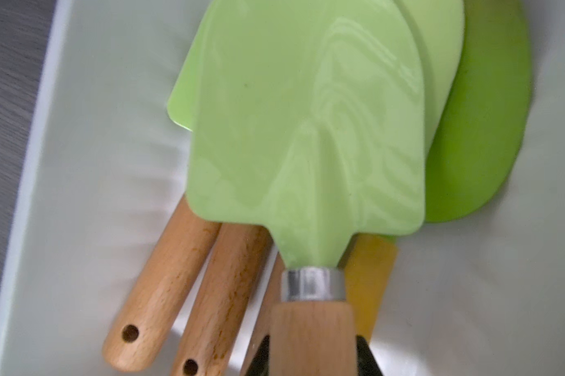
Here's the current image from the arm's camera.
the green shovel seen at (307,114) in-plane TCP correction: left by 5 mm / up by 70 mm
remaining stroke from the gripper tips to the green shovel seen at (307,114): 23 mm
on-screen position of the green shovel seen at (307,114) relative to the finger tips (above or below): above
